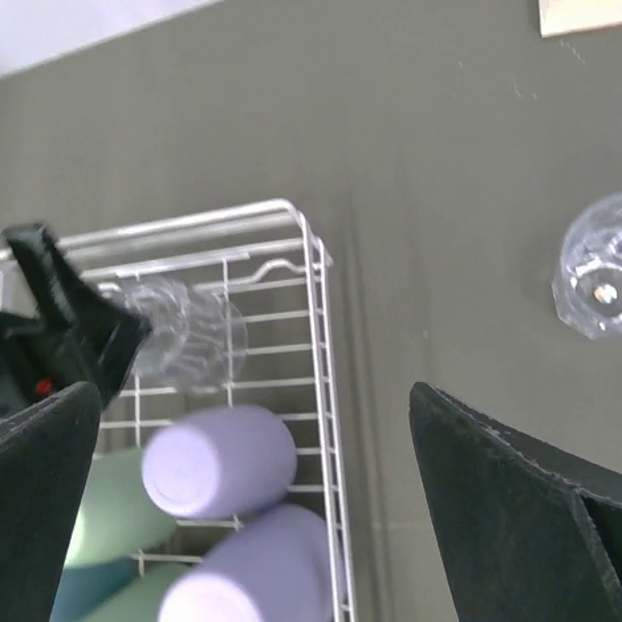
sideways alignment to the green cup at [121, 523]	left: 9cm
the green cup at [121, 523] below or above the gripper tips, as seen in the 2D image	below
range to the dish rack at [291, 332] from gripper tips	30cm
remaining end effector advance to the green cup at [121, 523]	4cm
